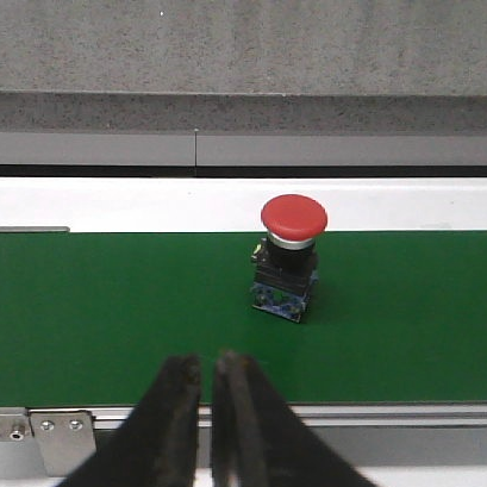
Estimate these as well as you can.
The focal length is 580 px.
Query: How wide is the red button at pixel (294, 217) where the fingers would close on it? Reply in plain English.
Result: The red button at pixel (294, 217) is roughly 3.8 cm across.
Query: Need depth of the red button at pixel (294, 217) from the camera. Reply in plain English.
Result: Judging by eye, the red button at pixel (294, 217) is 34.1 cm from the camera.
